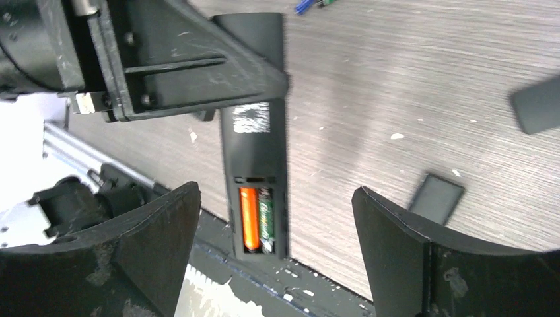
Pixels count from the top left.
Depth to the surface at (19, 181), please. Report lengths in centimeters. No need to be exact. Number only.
62

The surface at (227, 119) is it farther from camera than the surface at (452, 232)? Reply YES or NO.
YES

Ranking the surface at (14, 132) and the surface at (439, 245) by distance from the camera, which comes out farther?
surface at (14, 132)

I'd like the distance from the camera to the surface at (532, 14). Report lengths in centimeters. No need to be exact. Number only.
24

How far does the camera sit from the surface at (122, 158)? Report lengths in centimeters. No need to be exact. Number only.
51

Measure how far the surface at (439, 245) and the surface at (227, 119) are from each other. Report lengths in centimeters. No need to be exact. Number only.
13

